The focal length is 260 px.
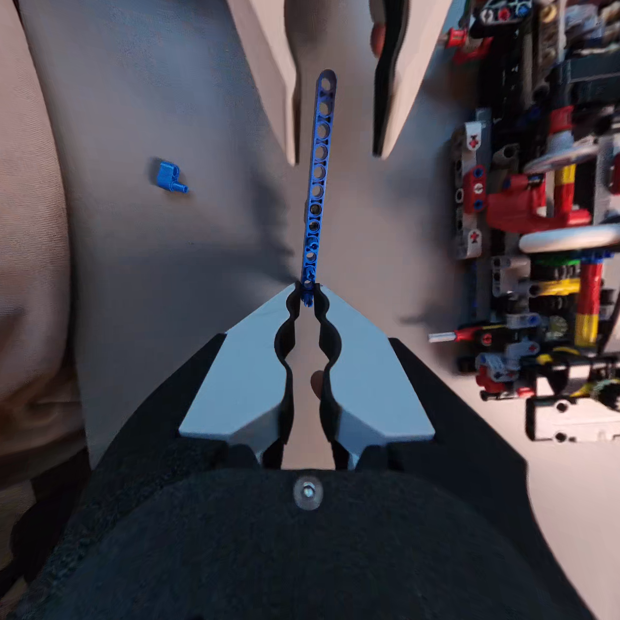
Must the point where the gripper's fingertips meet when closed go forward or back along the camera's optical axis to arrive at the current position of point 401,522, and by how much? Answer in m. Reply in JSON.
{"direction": "back", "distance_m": 0.107}

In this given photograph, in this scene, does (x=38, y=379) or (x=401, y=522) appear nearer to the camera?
(x=401, y=522)

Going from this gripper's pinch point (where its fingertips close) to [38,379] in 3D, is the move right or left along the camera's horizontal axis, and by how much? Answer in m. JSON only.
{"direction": "left", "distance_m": 0.174}

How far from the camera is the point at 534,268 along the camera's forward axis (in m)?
0.15

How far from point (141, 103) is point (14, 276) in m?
0.12

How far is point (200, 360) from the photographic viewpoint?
0.08 meters

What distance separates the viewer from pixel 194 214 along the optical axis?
16.4cm

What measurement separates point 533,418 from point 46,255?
284 millimetres

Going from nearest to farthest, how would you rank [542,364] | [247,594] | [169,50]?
[247,594], [542,364], [169,50]

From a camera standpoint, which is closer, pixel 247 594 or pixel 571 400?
pixel 247 594

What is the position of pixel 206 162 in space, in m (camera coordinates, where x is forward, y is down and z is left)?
(0.159, -0.090, 0.063)

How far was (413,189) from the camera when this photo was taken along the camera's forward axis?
0.16 metres

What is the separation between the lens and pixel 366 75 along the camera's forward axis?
0.490 ft

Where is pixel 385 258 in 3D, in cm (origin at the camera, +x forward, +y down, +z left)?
(16.5, -3.3, -4.8)

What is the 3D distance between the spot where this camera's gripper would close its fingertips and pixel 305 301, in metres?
0.01

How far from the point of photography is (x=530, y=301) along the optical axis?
0.496 ft

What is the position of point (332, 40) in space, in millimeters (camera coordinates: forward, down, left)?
(147, -152, -13)

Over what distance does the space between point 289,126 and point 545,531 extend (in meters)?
0.31

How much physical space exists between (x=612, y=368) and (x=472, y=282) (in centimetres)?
7.3

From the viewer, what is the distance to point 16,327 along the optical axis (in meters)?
0.15

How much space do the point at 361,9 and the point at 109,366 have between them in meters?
0.27

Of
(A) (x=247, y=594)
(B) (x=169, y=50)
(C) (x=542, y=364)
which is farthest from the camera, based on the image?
(B) (x=169, y=50)

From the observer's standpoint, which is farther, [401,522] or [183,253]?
[183,253]

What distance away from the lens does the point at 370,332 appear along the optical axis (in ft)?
0.32

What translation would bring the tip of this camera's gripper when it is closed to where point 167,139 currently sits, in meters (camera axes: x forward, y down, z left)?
(0.005, -0.089, 0.086)

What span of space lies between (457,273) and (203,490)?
6.79 inches

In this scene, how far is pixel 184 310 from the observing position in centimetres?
17.4
